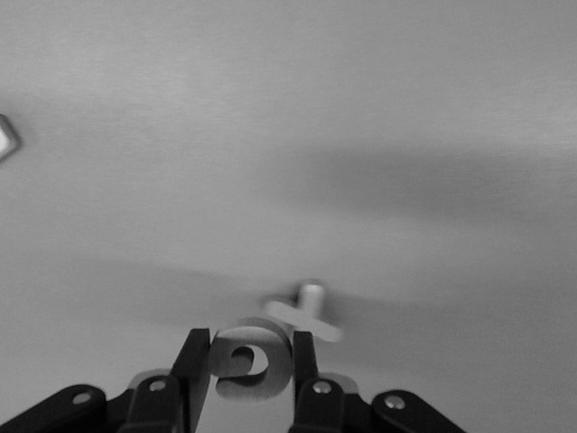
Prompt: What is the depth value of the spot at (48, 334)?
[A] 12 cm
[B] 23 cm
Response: [B]

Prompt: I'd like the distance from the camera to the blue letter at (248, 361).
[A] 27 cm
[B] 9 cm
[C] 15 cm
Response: [C]

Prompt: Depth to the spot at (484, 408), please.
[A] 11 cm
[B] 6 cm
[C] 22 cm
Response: [C]

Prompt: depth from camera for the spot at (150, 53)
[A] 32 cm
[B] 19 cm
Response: [B]

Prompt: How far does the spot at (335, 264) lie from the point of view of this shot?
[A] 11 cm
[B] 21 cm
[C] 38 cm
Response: [B]

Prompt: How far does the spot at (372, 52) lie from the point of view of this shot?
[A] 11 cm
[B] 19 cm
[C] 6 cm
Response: [B]

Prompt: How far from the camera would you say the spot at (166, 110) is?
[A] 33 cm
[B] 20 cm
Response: [B]

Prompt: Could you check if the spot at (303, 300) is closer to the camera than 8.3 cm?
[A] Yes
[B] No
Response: [B]

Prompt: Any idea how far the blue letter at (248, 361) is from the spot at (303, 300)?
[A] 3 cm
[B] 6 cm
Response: [B]

